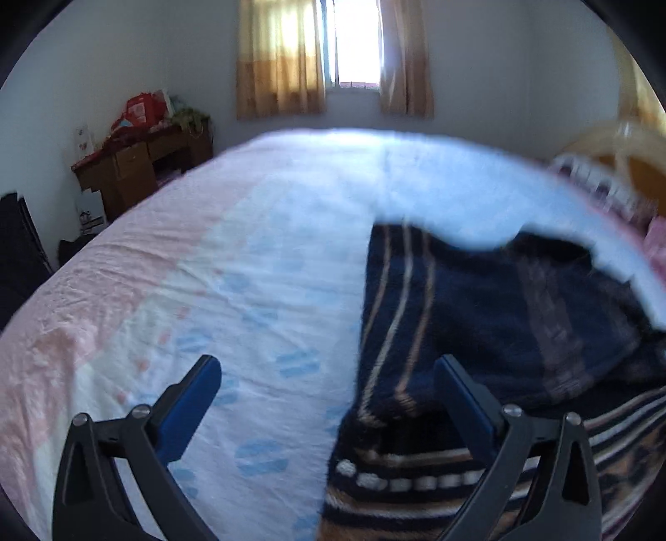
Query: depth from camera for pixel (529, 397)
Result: 4.5in
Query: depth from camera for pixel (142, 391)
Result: 5.8in
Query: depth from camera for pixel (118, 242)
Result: 12.6in
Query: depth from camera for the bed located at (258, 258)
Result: 11.2in
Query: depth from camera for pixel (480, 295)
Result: 7.3in
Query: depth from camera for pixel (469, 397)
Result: 2.8in
